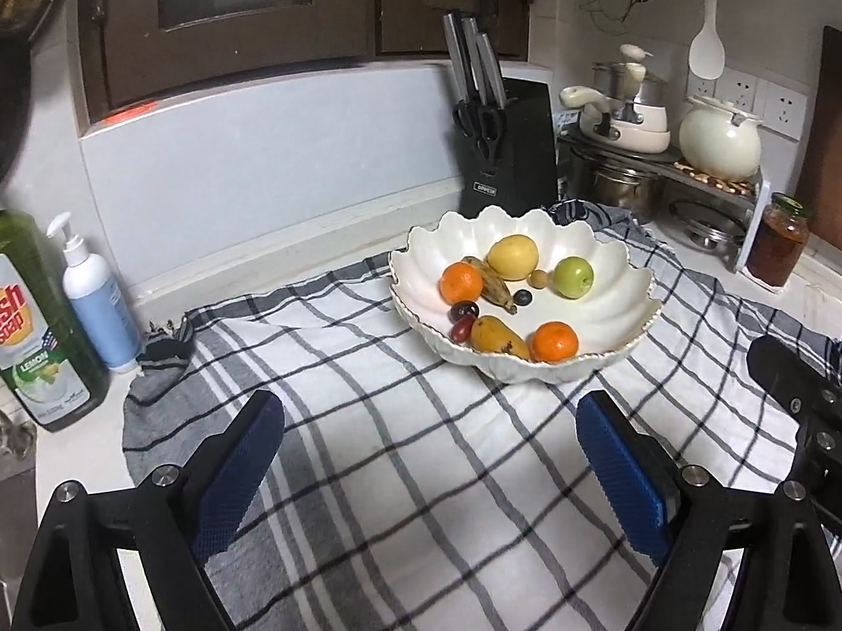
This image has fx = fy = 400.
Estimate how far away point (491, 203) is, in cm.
57.9
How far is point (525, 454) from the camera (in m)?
0.293
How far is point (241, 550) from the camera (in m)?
0.213
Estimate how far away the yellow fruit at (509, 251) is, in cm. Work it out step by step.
True span ≈ 5.4 cm
Opposite edges: (498, 240), (530, 272)
Span in the image = √((530 - 498)² + (272 - 240)²) = 45 px
Depth = focal length · true span / span in the image = 400 · 5.4 / 45 = 48.0 cm
